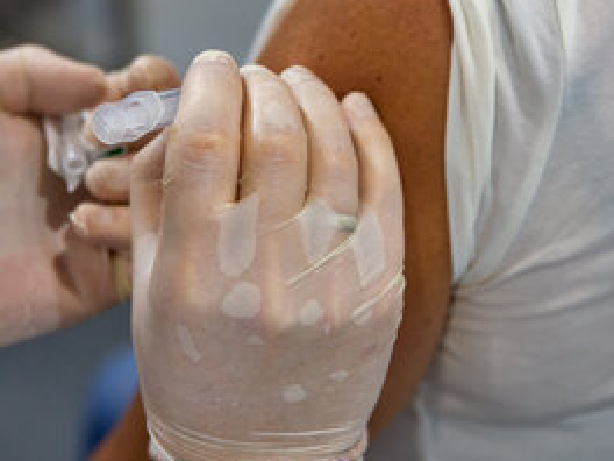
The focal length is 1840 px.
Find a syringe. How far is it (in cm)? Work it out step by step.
Pixel: (133, 117)
Edge pixels: (94, 129), (177, 101)
Size in the image = √((177 − 94)² + (129 − 101)²) = 88 px
Physical size ≈ 3.3 cm
Distance from the camera = focal length × physical size ÷ size in the image = 1840 × 3.3 ÷ 88 = 69.0 cm
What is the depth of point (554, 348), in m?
0.750
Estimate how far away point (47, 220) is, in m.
0.770
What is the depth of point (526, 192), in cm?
71.7
